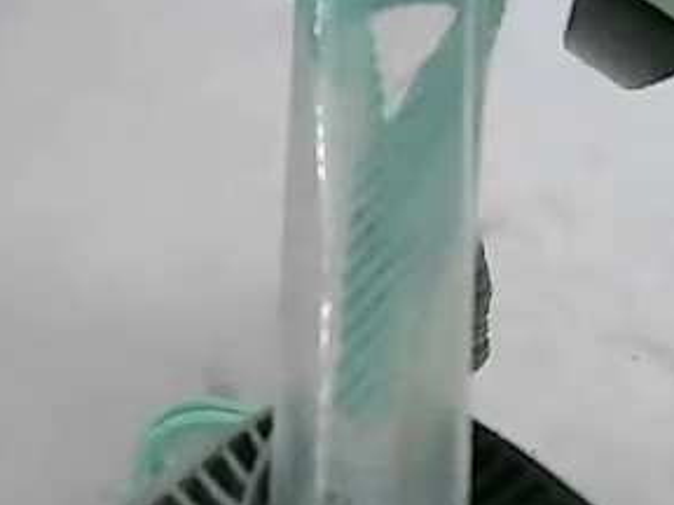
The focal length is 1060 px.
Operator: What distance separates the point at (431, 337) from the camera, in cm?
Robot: 11.4 cm
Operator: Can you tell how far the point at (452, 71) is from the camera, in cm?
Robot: 11.7 cm
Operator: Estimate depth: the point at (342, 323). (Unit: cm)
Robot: 11.7 cm
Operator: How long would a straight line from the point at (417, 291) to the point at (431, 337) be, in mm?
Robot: 5 mm
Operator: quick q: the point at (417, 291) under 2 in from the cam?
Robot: nope
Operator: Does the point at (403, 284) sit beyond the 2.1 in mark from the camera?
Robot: yep
